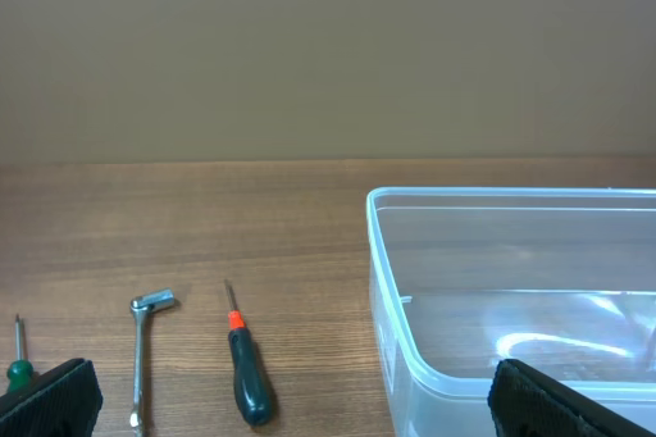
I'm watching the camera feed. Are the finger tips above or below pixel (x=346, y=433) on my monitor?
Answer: In the photo, the finger tips are above pixel (x=346, y=433).
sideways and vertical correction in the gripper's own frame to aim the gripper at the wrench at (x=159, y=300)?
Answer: The in-plane displacement from the gripper axis to the wrench at (x=159, y=300) amounts to 117 mm left and 134 mm down.
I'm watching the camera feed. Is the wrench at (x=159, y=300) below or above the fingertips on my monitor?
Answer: In the image, the wrench at (x=159, y=300) is above the fingertips.
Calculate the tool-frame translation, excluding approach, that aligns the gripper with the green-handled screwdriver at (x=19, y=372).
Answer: The sideways and vertical offset from the gripper's axis to the green-handled screwdriver at (x=19, y=372) is 192 mm left and 139 mm down.
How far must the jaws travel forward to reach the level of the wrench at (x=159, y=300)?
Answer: 219 mm forward.
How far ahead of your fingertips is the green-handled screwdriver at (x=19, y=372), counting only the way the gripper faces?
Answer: Roughly 141 mm ahead of the tips.
